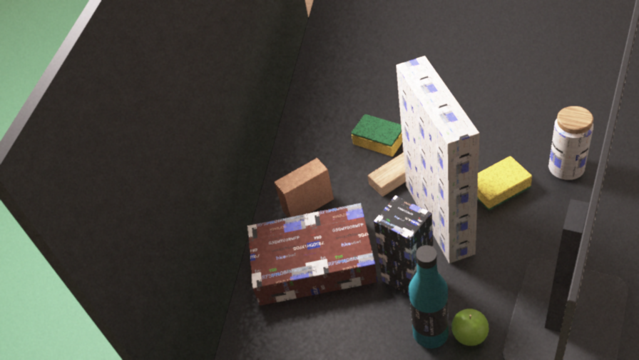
**Question:** Could you check if point 538,259 is closer to the camera than 3 m? Write 1 for yes and 0 for no.
**Answer:** 1

**Question:** Answer this for the image: the block at pixel 389,176 closer to the camera than the box at pixel 439,156? Write 1 for yes and 0 for no.
**Answer:** 0

**Question:** hey which is further back, point 374,162 or point 464,249
**Answer:** point 374,162

**Question:** Give an estimate of the distance between the sponge at pixel 502,183 and point 538,259.
**Answer:** 0.17 m

**Question:** How do point 424,323 and the sponge at pixel 502,183 compare, which is closer to the camera?
**Answer:** point 424,323

**Question:** Say whether point 399,156 is located less than 0.8 m from the camera that shot this. Write 1 for yes and 0 for no.
**Answer:** 0

